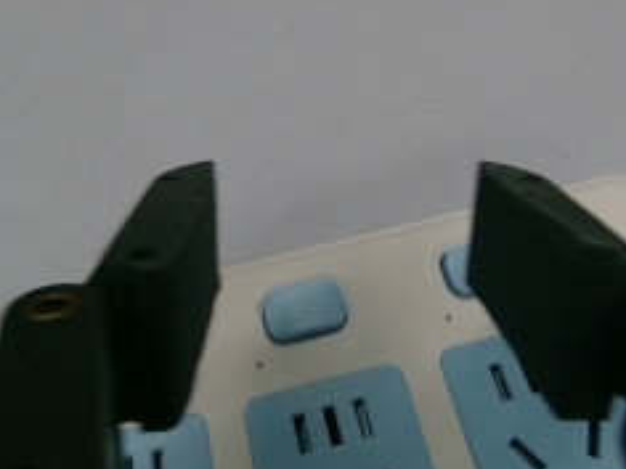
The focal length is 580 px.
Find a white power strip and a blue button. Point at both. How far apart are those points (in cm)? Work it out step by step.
White power strip: pixel (412, 321), depth ≈ 12.5 cm
Blue button: pixel (306, 306), depth ≈ 12.9 cm
Offset in the image plane ≈ 2.3 cm
Depth offset = 12.9 - 12.5 = 0.4 cm
Straight-line distance = √(offset in the image plane² + depth offset²) = √(2.3² + 0.4²) = 2.3 cm
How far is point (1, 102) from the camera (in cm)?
20.7
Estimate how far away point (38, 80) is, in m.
0.211
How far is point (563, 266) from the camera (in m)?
0.079
